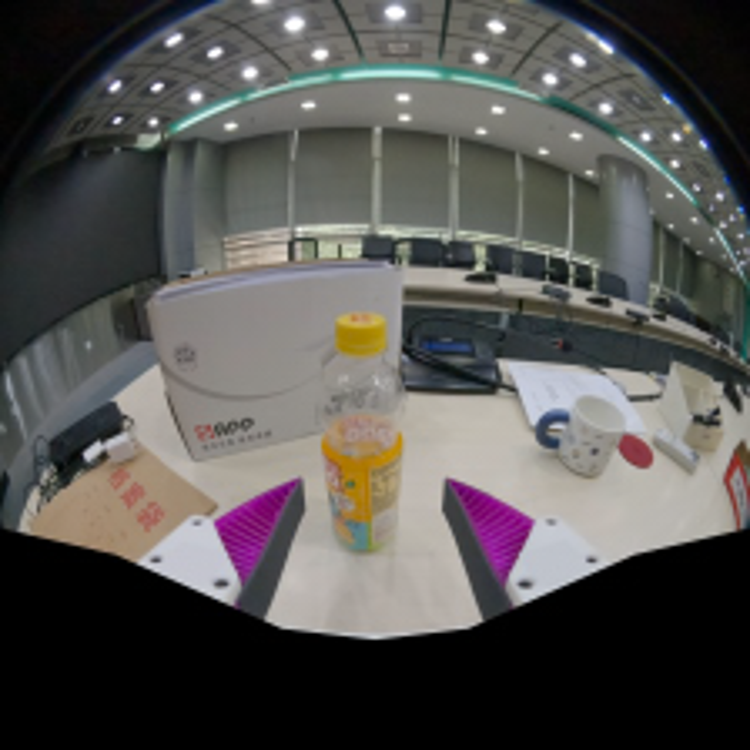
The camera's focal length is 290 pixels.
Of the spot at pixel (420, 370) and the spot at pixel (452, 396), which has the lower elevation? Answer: spot at pixel (452, 396)
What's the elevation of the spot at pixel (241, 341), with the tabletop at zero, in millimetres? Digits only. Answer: 158
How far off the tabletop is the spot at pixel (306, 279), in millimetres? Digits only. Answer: 217
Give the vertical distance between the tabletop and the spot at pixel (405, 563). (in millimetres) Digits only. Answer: 0
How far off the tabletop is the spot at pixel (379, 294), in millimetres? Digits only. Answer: 191
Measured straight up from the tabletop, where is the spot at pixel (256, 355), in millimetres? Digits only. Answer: 137
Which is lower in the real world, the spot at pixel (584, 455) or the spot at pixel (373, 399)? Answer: spot at pixel (584, 455)
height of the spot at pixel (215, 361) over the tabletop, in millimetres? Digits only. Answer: 140
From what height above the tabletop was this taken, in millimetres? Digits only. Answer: 264
